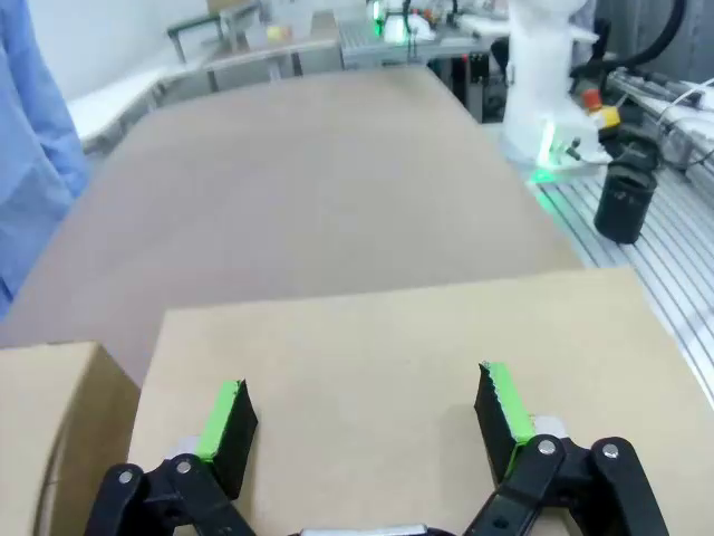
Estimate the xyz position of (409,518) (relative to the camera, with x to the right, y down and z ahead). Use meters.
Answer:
(0.017, 0.079, 0.114)

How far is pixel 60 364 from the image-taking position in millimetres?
168

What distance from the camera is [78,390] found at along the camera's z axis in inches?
6.33

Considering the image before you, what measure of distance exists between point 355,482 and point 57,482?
0.443ft

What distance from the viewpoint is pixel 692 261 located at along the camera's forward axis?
0.464 meters

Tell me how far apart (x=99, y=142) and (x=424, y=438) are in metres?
1.059

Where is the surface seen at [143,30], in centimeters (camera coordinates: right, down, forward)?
(-161.1, -183.5, 236.5)

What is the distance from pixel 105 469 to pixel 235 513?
146mm

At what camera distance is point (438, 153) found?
0.449 m

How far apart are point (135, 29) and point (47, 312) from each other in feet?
9.786

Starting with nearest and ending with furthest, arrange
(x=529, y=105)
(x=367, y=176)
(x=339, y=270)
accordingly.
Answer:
(x=339, y=270) < (x=367, y=176) < (x=529, y=105)

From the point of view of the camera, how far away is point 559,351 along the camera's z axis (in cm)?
15.3

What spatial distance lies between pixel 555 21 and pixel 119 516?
2.380 ft

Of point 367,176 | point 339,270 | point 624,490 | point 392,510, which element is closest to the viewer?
point 624,490

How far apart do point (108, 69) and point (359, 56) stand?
178.7 centimetres

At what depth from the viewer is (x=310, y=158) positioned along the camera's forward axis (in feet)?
1.530

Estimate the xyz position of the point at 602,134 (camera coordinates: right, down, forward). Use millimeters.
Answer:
(511, -289, 698)

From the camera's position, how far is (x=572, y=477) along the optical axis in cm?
8.3

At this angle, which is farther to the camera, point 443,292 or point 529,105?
point 529,105

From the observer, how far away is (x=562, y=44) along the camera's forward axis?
0.533 meters

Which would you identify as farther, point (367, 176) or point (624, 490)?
point (367, 176)

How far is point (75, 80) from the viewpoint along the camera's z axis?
1.762m

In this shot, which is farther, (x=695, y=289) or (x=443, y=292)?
(x=695, y=289)
